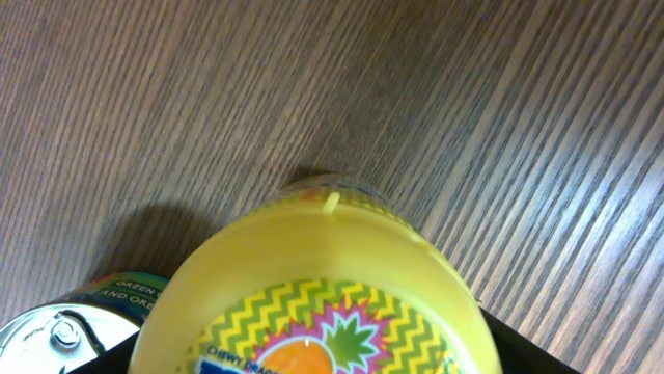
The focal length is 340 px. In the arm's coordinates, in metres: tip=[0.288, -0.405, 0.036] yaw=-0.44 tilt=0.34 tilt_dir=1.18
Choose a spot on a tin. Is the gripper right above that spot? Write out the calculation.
Tin: pixel (65, 331)
Going straight down, the gripper lands at: (330, 262)
Offset right in the picture ≈ -0.089 m
Offset up in the picture ≈ -0.017 m
Picture right, in the arm's axes = (cos(yaw), sin(yaw)) = (cos(-0.44), sin(-0.44)) = (0.905, -0.426)
Picture up, in the arm's axes = (-sin(yaw), cos(yaw)) = (0.426, 0.905)
Move = offset right × picture right + offset up × picture up = -0.089 × (0.905, -0.426) + (-0.017) × (0.426, 0.905) = (-0.088, 0.023) m
Goal = tip + move = (0.288, -0.405) + (-0.088, 0.023) = (0.200, -0.382) m
Length of the move = √((-0.088)² + 0.023²) = 0.091 m
Lined up (within 0.02 m)? 0.091 ≥ 0.02, so no
